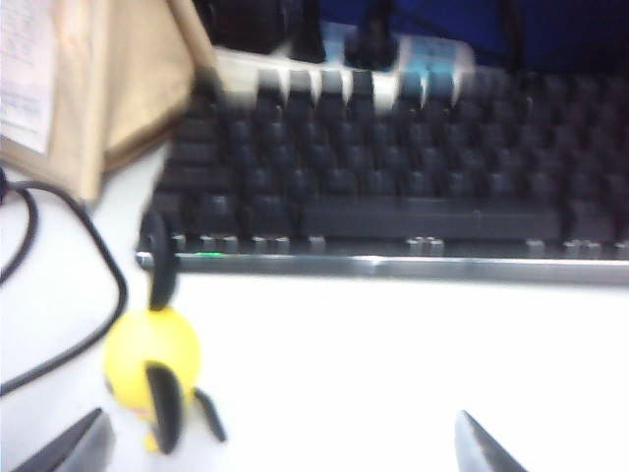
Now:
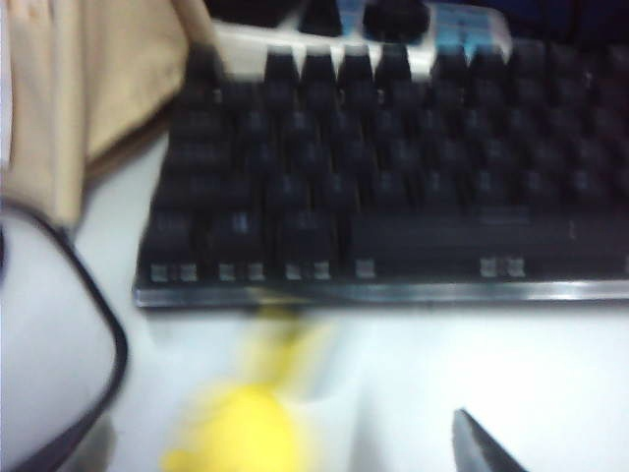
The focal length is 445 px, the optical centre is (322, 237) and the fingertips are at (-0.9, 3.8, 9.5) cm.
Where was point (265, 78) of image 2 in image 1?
[255, 95]
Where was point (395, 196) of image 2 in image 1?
[345, 188]
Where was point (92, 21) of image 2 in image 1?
[117, 48]
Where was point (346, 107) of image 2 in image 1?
[316, 120]
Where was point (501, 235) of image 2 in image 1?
[423, 220]
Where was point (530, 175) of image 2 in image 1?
[455, 175]
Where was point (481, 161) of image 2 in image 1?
[418, 164]
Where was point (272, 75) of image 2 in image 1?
[260, 93]
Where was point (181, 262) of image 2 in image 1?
[172, 232]
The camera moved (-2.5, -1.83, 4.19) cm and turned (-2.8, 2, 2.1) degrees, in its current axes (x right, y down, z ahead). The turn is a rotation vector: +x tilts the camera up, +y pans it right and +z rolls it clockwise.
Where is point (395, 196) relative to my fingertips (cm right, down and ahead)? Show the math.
Same point in image 1: (345, 188)
Lens distortion: small
Without the rotation = (345, 188) rotated by (2.8, -2, -2.1) degrees = (327, 165)
Shift in x = 327 - 395 = -68 px
Pixels from centre = 327 - 322 = 5 px
Depth = (focal length · move right - pixels from centre · move ahead) / shift = (445 · (-2.5) - 5 · 4.19) / (-68) = (-1112.5 - 20.95) / (-68) = -1133.45 / (-68) = 16.7 cm
Right of the camera = (x - centre x) · depth / focal length = (395 - 322) · 16.7 / 445 = 2.7 cm
Down from the camera = (y - centre y) · depth / focal length = (196 - 237) · 16.7 / 445 = -1.5 cm
Offset = (right, down, depth) - fingertips = (2.7, -1.5, 16.7) - (-0.9, 3.8, 9.5) = (3.6, -5.3, 7.2) cm
Between the fingers? no
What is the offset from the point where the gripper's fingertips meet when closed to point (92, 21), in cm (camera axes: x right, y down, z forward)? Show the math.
Same point in image 1: (117, 48)
Lens distortion: small
Without the rotation = (117, 48) rotated by (2.8, -2, -2.1) degrees = (85, 26)
Shift in x = 85 - 92 = -7 px, too small to triangulate
Depth by eye ≈ 16.2 cm
Right of the camera = (x - centre x) · depth / focal length = (92 - 322) · 16.2 / 445 = -8.4 cm
Down from the camera = (y - centre y) · depth / focal length = (21 - 237) · 16.2 / 445 = -7.9 cm
Offset = (right, down, depth) - fingertips = (-8.4, -7.9, 16.2) - (-0.9, 3.8, 9.5) = (-7.5, -11.7, 6.7) cm
Between the fingers? no
